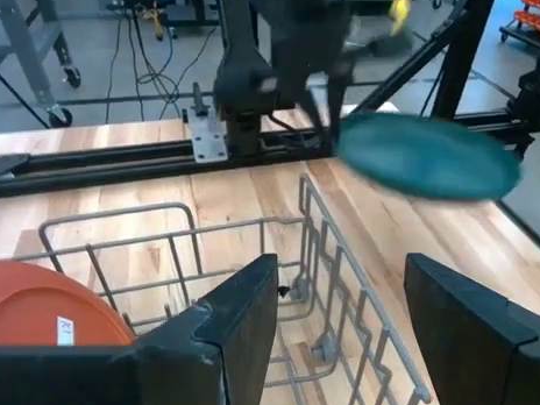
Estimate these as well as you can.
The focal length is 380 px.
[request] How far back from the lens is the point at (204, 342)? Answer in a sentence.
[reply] The estimated depth of the point at (204, 342) from the camera is 6.0 cm.
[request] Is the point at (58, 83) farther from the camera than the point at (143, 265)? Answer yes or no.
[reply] yes
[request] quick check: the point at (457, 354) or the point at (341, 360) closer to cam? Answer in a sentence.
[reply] Between the point at (341, 360) and the point at (457, 354), the nearer to the camera turns out to be the point at (457, 354).
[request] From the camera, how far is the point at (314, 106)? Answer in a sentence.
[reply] The camera sees the point at (314, 106) at a depth of 36.7 cm.
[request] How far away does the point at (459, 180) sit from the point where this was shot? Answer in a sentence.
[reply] The picture puts the point at (459, 180) at a depth of 34.5 cm.
